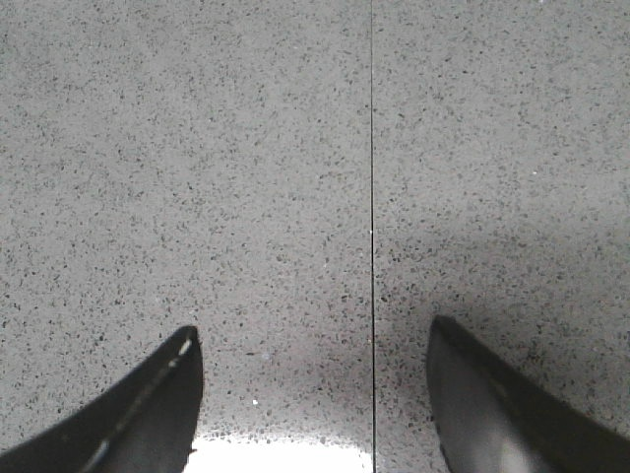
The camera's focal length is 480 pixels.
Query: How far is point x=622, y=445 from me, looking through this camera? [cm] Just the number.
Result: 6.5
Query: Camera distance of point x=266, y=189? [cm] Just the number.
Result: 31.3
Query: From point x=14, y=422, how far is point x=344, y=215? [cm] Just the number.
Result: 23.5
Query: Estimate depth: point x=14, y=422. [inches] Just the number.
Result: 11.6
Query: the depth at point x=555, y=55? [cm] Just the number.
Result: 31.0
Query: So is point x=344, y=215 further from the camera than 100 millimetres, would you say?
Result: yes
